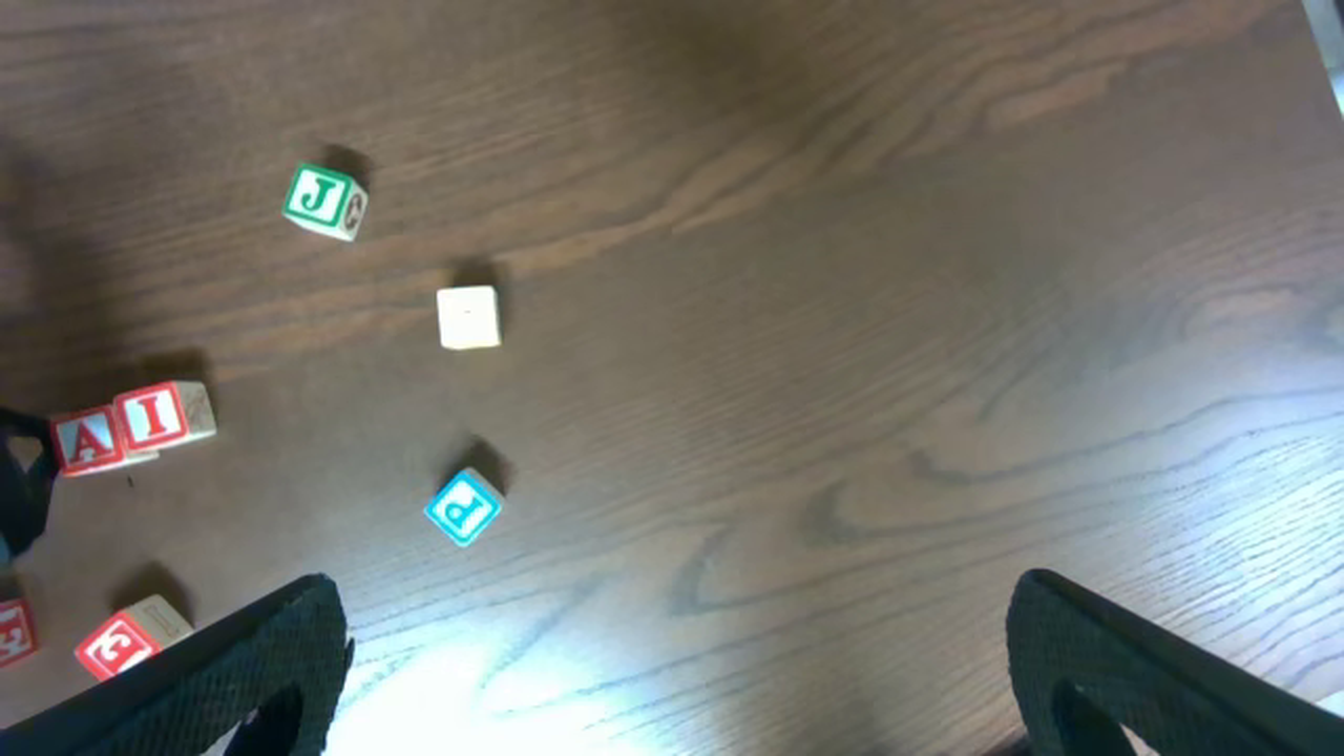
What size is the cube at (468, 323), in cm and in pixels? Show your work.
True size ≈ 3.3 cm
Opposite edges: (465, 286), (470, 347)
Size in pixels = √((470 - 465)² + (347 - 286)²) = 61 px
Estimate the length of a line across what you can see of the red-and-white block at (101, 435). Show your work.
True size ≈ 3.2 cm
Opposite edges: (96, 408), (109, 469)
Size in pixels = √((109 - 96)² + (469 - 408)²) = 62 px
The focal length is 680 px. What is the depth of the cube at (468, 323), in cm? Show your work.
Depth = focal length · true size / size in pixels = 680 · 3.3 / 61 = 36.8 cm
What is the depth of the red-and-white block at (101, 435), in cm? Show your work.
Depth = focal length · true size / size in pixels = 680 · 3.2 / 62 = 35.1 cm
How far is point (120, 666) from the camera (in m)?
0.339
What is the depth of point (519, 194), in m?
0.409
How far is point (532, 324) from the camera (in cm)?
40.7
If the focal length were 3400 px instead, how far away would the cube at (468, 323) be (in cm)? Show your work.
Depth = focal length · true size / size in pixels = 3400 · 3.3 / 61 = 183.9 cm
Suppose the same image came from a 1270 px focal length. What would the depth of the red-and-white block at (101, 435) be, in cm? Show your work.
Depth = focal length · true size / size in pixels = 1270 · 3.2 / 62 = 65.5 cm
